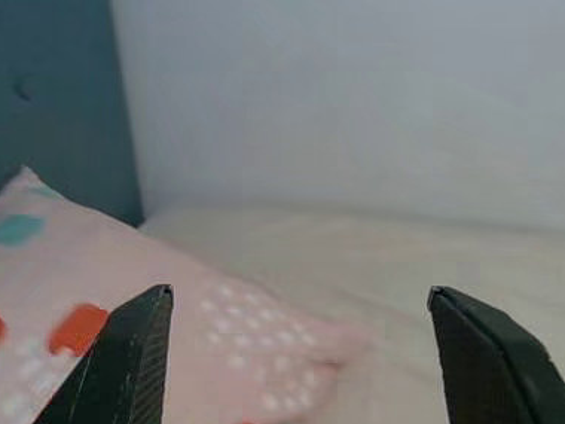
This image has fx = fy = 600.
* **camera-to-spot at <390, 107> distance:** 804mm
* **camera-to-spot at <369, 54> distance:** 786mm
* **camera-to-spot at <263, 411> distance:** 475mm
* **camera-to-spot at <379, 133> distance:** 820mm
* **camera-to-spot at <280, 142> distance:** 857mm
* **camera-to-spot at <60, 319> distance:** 426mm
